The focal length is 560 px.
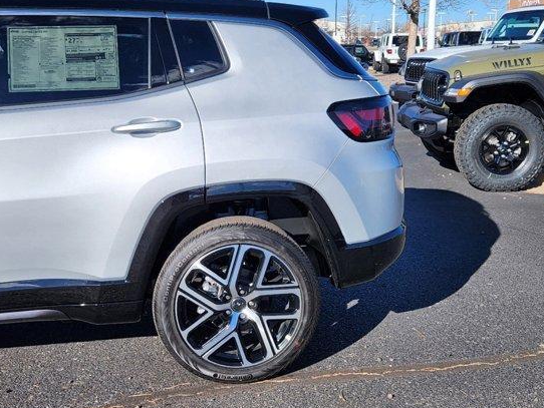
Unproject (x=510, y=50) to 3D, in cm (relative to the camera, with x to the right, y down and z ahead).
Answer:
(280, -181, 651)

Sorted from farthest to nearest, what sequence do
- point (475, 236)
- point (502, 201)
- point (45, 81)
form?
1. point (502, 201)
2. point (475, 236)
3. point (45, 81)

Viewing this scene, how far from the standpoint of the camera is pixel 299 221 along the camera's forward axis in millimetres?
3011

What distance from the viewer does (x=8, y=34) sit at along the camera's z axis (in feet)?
8.56

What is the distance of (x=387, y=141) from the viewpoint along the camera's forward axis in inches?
115

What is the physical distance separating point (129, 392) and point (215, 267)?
743mm

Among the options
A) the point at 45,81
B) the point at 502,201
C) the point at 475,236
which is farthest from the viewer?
the point at 502,201

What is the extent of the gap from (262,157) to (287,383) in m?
1.14

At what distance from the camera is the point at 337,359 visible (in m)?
3.04

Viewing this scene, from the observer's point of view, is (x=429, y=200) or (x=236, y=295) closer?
(x=236, y=295)

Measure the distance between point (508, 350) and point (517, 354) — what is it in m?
0.05

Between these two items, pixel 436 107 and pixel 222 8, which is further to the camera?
pixel 436 107

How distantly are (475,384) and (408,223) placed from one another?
2.64 m

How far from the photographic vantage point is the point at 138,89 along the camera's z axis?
8.74ft

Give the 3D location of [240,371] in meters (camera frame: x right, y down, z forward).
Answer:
(-0.16, 0.83, 2.79)

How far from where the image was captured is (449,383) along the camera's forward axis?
9.19 ft

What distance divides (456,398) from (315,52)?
5.99ft

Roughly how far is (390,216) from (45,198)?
1.68m

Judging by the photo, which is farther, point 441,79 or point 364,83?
point 441,79

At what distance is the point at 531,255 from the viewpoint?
14.7 feet

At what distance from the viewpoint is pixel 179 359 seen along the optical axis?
2.77m

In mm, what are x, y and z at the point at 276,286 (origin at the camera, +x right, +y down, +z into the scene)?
(23, 404, 2765)

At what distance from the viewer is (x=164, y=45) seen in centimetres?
269
